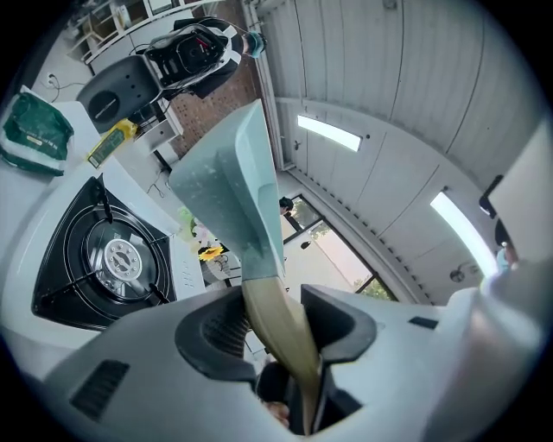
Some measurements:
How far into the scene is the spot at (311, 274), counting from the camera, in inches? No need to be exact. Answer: 99 inches
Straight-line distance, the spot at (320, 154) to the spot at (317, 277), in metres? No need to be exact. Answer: 2.57 metres
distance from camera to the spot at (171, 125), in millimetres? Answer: 1445 millimetres
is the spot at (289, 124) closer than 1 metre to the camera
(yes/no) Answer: no
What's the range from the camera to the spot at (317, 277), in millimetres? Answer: 2471 millimetres
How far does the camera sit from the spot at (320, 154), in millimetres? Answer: 2532 millimetres
